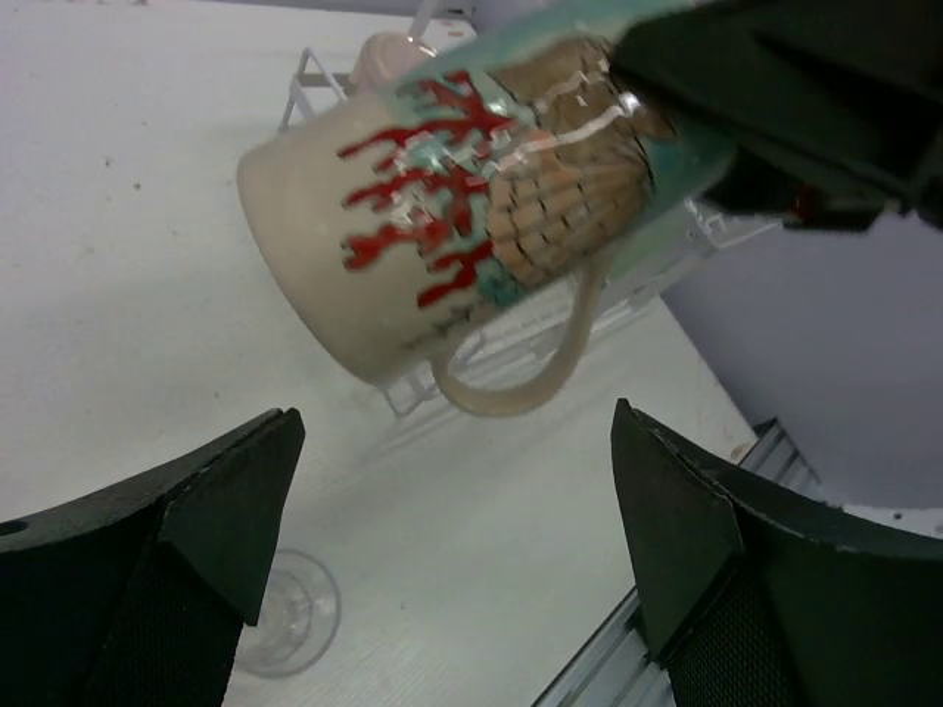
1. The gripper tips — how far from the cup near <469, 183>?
73 mm
